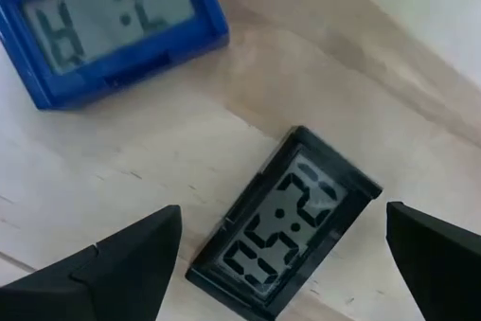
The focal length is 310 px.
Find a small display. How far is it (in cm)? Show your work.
Location: (264, 250)
Endpoints: (241, 279), (324, 173)
Size in the image = √((324 − 241)² + (279 − 173)²) = 135 px
Physical size ≈ 4.6 cm
Distance from the camera = focal length × physical size ÷ size in the image = 310 × 4.6 ÷ 135 = 10.6 cm
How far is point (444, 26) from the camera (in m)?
0.110
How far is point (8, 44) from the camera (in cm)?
8.9
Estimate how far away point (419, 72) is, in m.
0.111
